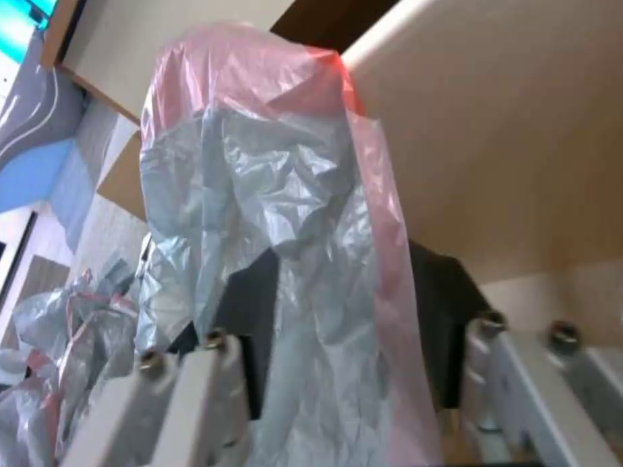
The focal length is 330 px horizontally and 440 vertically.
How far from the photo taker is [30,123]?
4061 mm

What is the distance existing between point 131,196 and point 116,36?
2.702ft

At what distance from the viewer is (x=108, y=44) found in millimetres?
387

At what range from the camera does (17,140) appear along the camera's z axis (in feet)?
13.162

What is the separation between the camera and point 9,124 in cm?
397.0

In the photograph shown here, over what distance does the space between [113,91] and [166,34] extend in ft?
0.375

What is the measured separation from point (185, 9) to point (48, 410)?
79.2cm

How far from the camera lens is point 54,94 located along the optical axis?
4179 mm

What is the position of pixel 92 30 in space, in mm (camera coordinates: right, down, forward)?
(-250, -174, 373)

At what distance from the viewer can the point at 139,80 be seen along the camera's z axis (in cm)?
42.4

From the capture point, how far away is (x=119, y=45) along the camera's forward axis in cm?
38.8

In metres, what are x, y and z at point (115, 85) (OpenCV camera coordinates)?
(-0.256, -0.145, 0.428)

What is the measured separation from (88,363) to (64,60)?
702mm

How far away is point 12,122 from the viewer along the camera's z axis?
3.979 metres

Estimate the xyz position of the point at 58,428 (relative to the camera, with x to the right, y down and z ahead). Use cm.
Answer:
(-57.4, 33.2, 74.3)

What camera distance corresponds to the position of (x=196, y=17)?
0.365 metres
